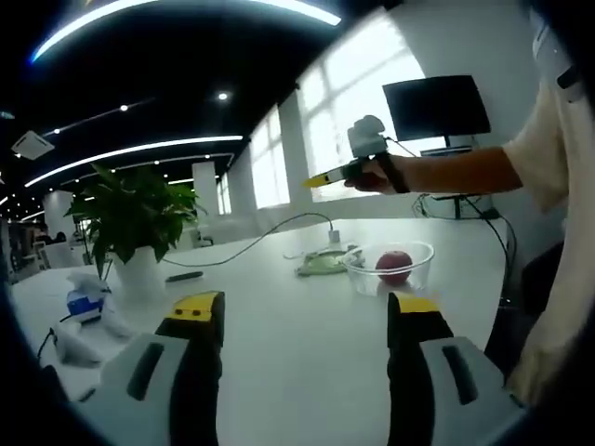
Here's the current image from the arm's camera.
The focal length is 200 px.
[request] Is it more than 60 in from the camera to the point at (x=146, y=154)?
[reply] yes
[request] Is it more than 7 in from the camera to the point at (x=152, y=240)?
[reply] yes
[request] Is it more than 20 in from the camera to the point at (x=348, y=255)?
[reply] no
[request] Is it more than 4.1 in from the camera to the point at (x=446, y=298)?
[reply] yes
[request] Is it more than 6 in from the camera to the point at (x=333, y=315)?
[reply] yes
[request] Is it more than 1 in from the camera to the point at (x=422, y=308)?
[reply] yes
